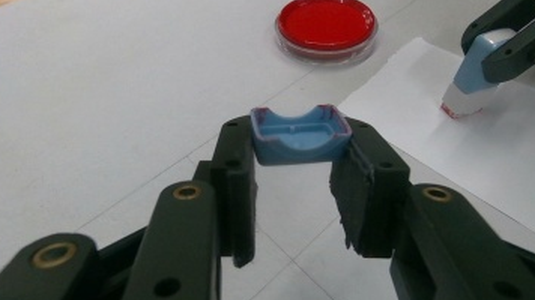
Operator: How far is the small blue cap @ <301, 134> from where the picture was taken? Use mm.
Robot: 108 millimetres
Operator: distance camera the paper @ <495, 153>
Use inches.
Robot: 7.5 inches
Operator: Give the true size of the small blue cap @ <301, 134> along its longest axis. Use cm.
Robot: 3.1 centimetres
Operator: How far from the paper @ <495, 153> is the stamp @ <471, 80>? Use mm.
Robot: 46 millimetres
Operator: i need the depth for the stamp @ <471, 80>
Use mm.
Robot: 184 millimetres
